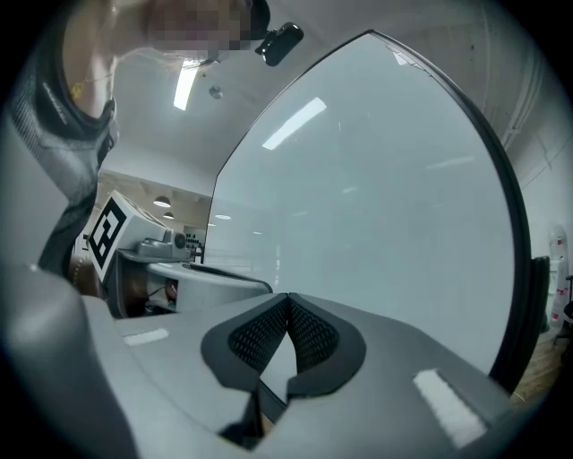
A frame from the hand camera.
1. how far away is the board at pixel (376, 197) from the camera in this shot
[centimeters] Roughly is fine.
The camera is 12 cm from the board at pixel (376, 197).
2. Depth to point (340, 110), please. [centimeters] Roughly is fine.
It's 17 cm away.
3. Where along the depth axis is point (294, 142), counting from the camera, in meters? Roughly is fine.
Maybe 0.25 m.
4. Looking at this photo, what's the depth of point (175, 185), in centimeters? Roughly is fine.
Estimated at 219 cm.
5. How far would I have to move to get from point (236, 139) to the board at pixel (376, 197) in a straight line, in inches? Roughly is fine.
roughly 93 in
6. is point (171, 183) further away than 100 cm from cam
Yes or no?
yes
